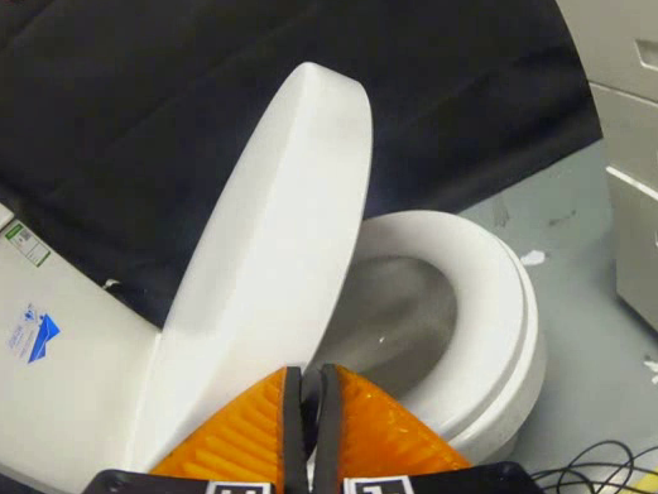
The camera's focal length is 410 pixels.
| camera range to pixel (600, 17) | 23.8 cm |
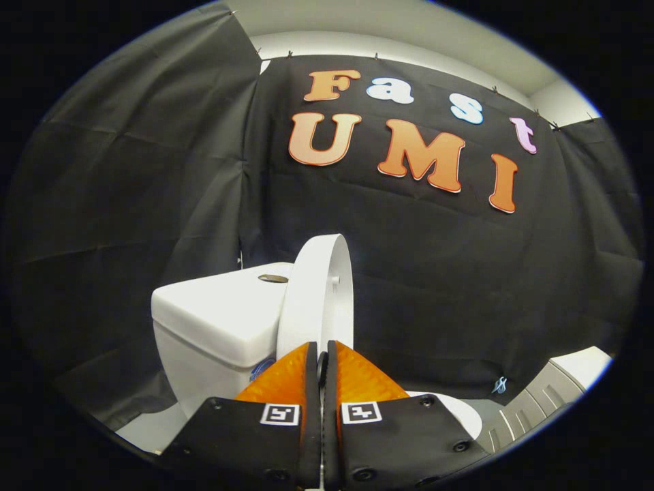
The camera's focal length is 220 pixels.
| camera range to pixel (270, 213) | 107.8 cm |
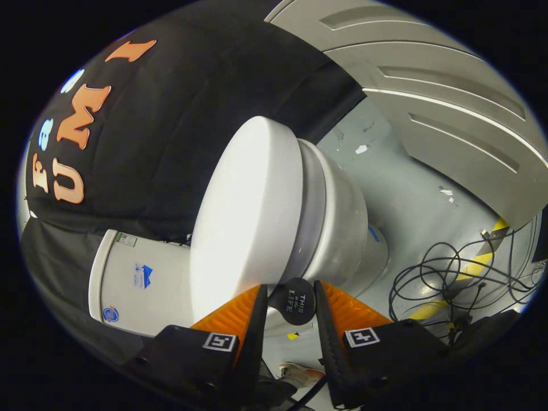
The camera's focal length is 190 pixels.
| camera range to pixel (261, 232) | 13.3 cm |
